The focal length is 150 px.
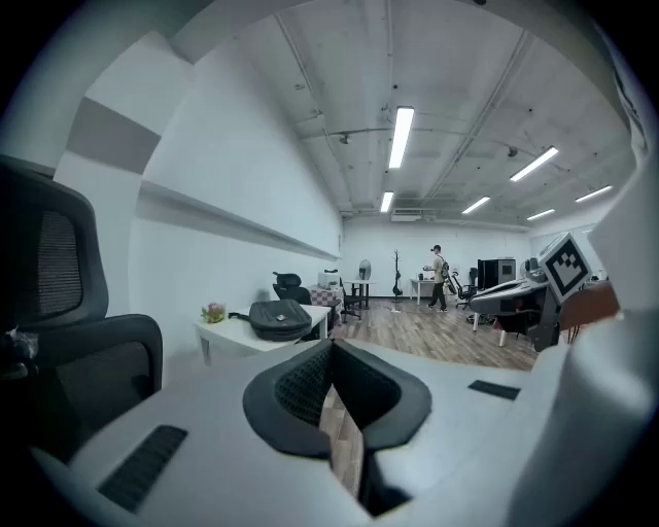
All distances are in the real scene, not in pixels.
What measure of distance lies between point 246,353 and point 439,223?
6.419 m

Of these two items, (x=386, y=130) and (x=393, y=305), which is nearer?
(x=386, y=130)

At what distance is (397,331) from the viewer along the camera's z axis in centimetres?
244.2

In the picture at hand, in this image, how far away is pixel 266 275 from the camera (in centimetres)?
166.9

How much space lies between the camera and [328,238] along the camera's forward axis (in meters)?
3.798

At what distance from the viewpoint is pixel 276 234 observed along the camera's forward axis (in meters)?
1.756

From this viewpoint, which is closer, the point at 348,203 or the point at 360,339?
the point at 360,339

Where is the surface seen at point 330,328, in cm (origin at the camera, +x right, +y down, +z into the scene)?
(-0.1, 78.1, 178.2)

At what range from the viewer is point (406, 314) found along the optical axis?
11.102ft

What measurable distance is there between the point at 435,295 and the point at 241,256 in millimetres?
4585

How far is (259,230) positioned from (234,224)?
0.358m

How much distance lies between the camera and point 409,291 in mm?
4969

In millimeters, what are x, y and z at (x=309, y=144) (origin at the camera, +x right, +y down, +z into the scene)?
(-346, -2004, 2218)

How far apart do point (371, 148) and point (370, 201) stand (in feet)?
7.507

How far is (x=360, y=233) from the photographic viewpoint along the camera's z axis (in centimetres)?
548.5

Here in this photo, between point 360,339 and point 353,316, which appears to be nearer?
point 360,339

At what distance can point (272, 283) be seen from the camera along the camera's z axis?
178.4 centimetres

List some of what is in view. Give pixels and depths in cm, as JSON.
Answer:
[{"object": "bag", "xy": [279, 319], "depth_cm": 81.4}, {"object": "person", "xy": [438, 277], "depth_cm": 368.8}]
